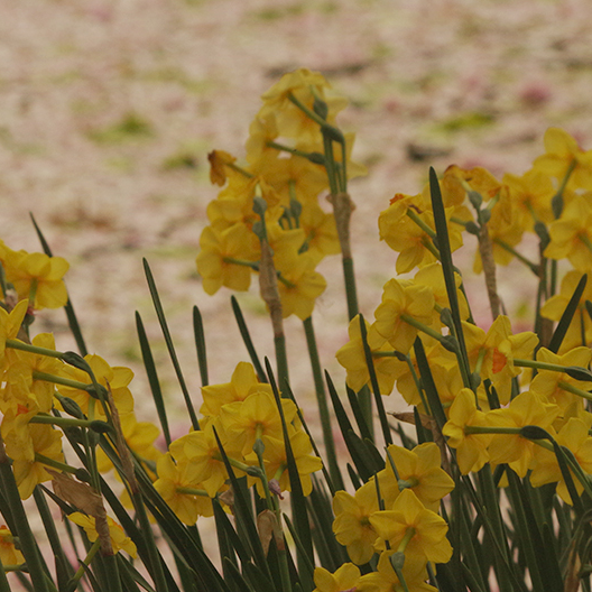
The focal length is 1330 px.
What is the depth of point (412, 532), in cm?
56.5
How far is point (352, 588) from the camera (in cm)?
56.9
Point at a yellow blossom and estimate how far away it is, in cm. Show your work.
Position in the image: (414, 528)
Opposite edges: (384, 509), (451, 556)
Apparent size = sqrt((451 - 384)^2 + (556 - 509)^2) = 82 px
True size ≈ 3.4 cm
Depth = focal length * true size / apparent size = 1330 * 3.4 / 82 = 55.1 cm
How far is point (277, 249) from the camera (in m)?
0.70
